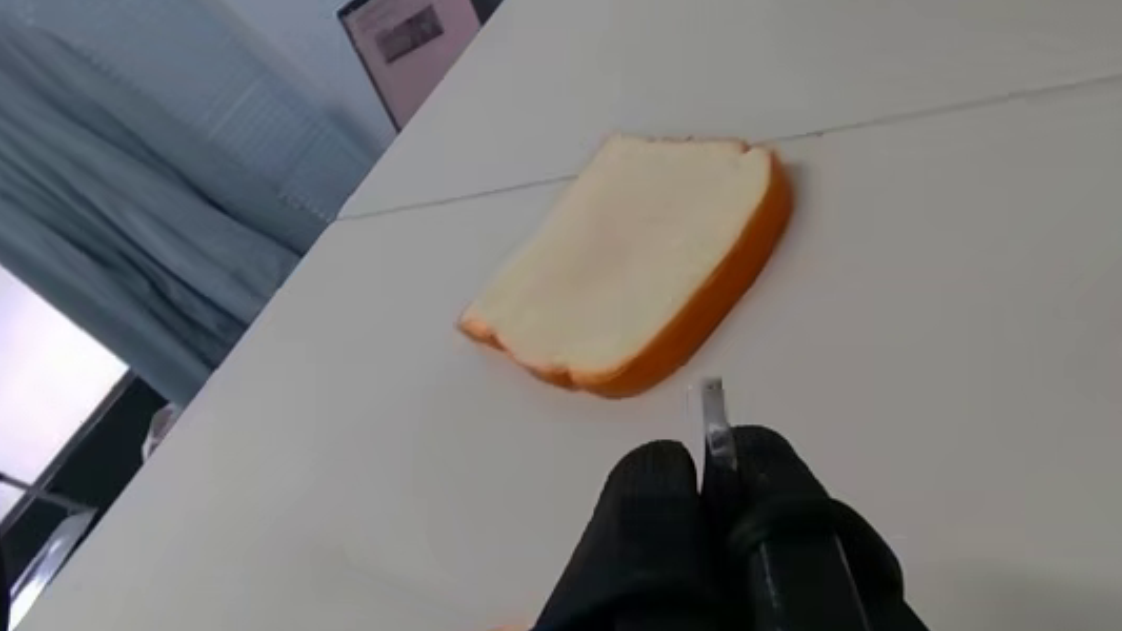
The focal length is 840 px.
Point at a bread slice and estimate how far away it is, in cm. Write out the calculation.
Location: (666, 230)
Edge pixels: (541, 377), (738, 141)
Span in pixels = √((738 − 541)² + (377 − 141)²) = 307 px
True span ≈ 10.5 cm
Depth = focal length × true span ÷ span in pixels = 840 × 10.5 ÷ 307 = 28.7 cm
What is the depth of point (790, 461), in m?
0.08
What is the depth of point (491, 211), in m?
0.44
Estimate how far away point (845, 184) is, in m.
0.25
